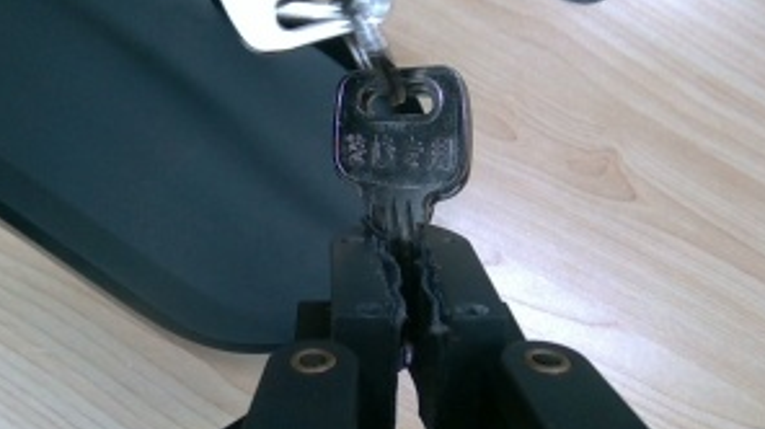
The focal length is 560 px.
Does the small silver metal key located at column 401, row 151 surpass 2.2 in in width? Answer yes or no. no
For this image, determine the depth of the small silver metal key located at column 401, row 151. 10.2 cm
